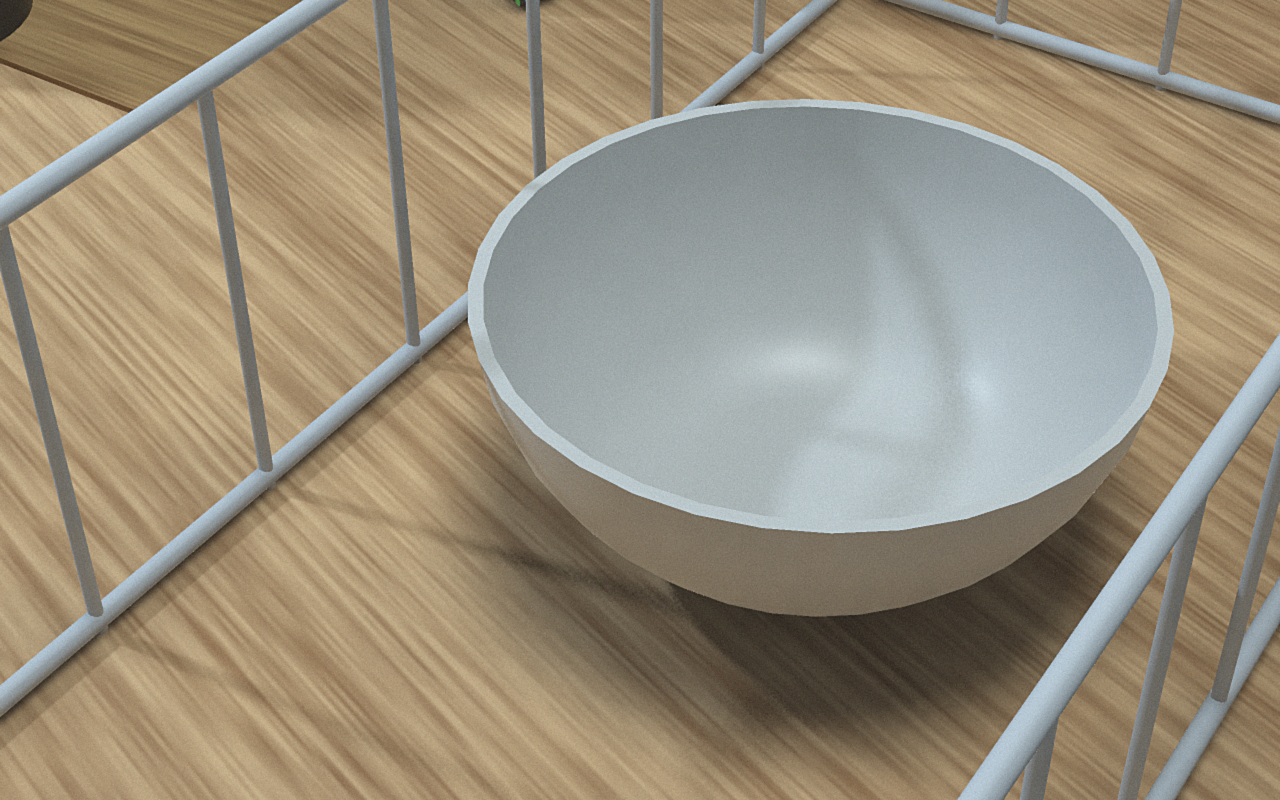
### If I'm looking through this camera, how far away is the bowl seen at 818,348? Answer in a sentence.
Along the camera's viewing axis, the bowl seen at 818,348 is 465 millimetres out.

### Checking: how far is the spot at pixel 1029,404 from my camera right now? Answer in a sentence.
The range from the camera to the spot at pixel 1029,404 is 438 millimetres.

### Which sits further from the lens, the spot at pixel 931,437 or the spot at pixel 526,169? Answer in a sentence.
For the spot at pixel 526,169 versus the spot at pixel 931,437, the deeper object is the spot at pixel 526,169.

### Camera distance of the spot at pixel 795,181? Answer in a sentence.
The camera depth at the spot at pixel 795,181 is 463 millimetres.

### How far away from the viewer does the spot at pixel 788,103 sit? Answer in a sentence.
In camera coordinates, the spot at pixel 788,103 has a depth of 456 millimetres.

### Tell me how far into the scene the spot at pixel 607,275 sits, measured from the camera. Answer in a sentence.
The z-distance from the camera to the spot at pixel 607,275 is 452 millimetres.

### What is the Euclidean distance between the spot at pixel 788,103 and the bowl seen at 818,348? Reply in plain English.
Straight-line distance, the spot at pixel 788,103 to the bowl seen at 818,348: 54 millimetres.

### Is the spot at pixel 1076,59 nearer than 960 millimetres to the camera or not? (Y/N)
Y

